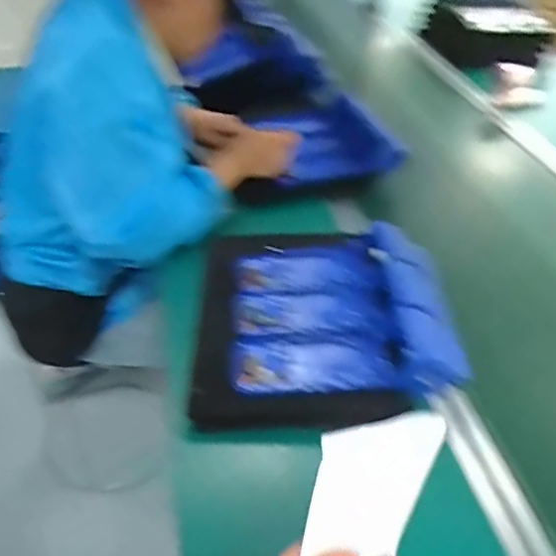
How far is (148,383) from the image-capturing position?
1.70 metres

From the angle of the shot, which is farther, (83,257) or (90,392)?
(90,392)

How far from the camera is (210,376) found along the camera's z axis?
2.069ft

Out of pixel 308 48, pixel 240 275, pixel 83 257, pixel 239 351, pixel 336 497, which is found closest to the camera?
pixel 336 497

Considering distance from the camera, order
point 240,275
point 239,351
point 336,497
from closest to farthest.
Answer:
point 336,497 < point 239,351 < point 240,275

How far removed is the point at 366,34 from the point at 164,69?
147.9cm

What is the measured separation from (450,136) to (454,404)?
1760 millimetres

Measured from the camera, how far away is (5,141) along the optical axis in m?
2.27

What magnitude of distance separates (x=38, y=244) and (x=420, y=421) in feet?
2.73

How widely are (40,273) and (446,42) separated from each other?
1.58 m

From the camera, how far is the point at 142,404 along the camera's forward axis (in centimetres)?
172.1

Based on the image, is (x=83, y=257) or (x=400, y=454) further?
(x=83, y=257)

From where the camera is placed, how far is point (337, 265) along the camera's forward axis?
2.683 ft

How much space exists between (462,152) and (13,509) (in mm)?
1857

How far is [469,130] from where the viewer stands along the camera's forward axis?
7.080 feet

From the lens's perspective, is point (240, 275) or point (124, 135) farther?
point (124, 135)

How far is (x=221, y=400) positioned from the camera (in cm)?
60.8

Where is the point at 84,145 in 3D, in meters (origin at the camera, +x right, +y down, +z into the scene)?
(-0.329, -0.224, 0.963)

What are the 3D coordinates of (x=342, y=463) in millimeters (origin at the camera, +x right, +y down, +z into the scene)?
(37, 108, 322)

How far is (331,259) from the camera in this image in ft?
2.73

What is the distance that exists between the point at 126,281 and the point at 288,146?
40.7 centimetres

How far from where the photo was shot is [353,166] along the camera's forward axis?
1251 millimetres

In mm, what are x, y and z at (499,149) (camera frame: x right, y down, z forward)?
(754, -433, 2016)
